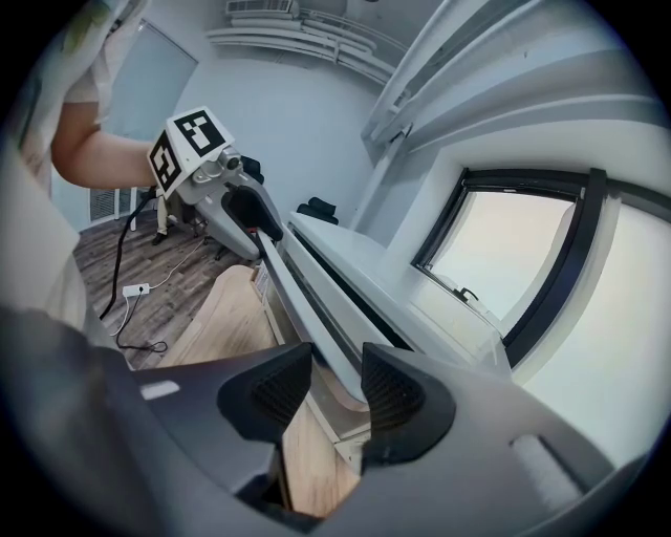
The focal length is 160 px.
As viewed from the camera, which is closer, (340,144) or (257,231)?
(257,231)

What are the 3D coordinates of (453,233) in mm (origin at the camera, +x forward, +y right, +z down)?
(1008, 850, -247)

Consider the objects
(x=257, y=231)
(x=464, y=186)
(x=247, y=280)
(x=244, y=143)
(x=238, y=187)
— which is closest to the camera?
(x=238, y=187)

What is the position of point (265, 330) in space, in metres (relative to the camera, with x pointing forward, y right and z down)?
(0.348, -0.175, 0.155)

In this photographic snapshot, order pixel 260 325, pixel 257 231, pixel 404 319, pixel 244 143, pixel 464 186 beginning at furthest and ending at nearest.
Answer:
pixel 244 143
pixel 464 186
pixel 260 325
pixel 257 231
pixel 404 319

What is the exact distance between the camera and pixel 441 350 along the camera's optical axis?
0.104 meters

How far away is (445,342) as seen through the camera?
105mm

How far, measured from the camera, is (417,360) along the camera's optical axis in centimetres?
6.7

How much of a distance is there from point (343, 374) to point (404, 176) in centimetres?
173.1

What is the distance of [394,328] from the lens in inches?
5.40

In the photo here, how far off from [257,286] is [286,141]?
2.025 meters

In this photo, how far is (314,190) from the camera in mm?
1884

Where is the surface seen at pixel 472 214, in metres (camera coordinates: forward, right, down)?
(0.873, 0.925, -0.361)

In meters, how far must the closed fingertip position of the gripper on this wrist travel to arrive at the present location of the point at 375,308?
0.065

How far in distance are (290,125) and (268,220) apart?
7.199 ft

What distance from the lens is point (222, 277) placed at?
426 mm

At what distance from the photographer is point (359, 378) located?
3.78 inches

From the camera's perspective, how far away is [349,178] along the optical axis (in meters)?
1.867

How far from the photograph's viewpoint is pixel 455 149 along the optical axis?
2.557 ft

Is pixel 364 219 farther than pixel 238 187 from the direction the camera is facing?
Yes

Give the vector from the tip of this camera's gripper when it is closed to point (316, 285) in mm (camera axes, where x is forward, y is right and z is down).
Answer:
(45, -14, -35)

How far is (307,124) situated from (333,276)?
225.8cm

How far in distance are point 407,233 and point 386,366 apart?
120.2cm

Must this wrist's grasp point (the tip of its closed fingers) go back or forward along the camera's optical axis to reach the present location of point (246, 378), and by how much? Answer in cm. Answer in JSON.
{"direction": "back", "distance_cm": 5.8}

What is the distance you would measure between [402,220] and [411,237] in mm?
149

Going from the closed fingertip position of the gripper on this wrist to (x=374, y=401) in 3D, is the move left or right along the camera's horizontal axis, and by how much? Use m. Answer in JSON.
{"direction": "right", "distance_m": 0.029}
